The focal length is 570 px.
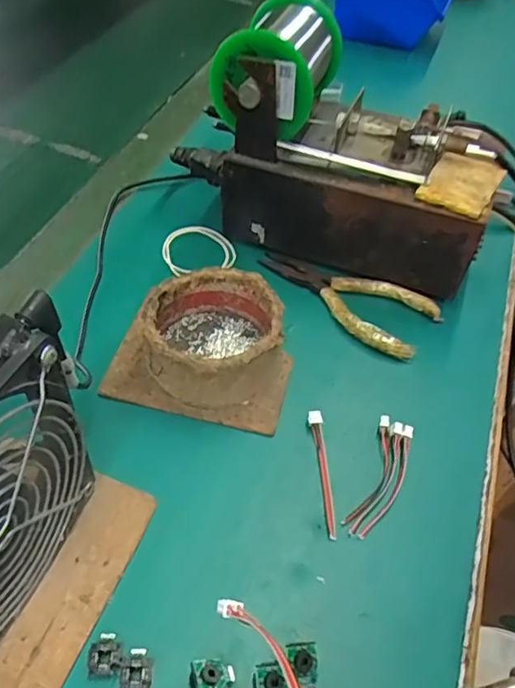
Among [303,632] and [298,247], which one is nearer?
[303,632]

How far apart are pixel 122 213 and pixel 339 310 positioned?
20.1 centimetres

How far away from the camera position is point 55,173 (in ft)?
1.680

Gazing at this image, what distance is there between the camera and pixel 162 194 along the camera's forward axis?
0.487 metres

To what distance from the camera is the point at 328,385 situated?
1.176 feet

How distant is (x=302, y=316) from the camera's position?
1.312 ft

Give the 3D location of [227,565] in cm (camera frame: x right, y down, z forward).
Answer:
(-1.5, 11.0, 27.5)

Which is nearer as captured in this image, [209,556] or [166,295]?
[209,556]

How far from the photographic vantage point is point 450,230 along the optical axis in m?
0.373

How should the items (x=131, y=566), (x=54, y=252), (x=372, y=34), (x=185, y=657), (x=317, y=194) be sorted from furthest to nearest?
1. (x=372, y=34)
2. (x=54, y=252)
3. (x=317, y=194)
4. (x=131, y=566)
5. (x=185, y=657)

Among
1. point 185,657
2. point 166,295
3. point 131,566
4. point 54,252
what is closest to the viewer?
point 185,657

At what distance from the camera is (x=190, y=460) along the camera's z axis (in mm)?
312

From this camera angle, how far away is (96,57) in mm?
1013

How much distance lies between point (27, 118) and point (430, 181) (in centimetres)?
96.1

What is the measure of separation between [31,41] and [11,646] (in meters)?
1.023

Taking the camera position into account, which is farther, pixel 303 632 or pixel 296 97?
pixel 296 97

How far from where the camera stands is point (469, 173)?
39.2 centimetres

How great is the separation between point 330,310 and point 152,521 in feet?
0.631

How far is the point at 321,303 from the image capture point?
0.405m

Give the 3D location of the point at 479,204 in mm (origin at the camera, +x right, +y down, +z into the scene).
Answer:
(137, -85, 367)

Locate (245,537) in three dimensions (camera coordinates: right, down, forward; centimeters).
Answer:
(-0.6, 9.9, 28.6)

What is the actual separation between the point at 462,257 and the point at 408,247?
1.37 inches

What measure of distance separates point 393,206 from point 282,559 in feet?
0.759
